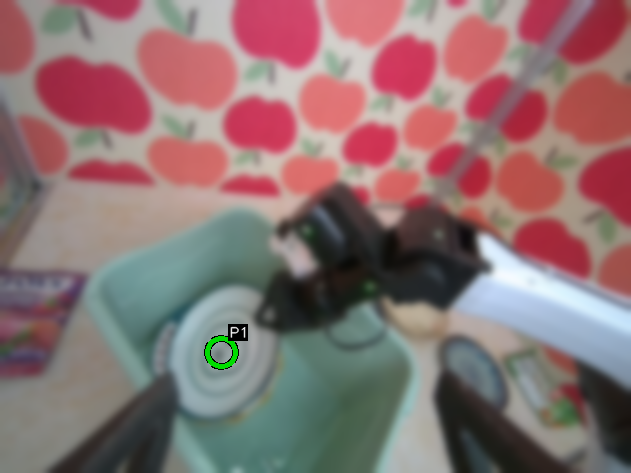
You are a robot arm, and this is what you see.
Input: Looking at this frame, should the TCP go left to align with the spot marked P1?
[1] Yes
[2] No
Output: 1
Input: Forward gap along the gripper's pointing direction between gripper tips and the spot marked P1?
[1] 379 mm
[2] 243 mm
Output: 2
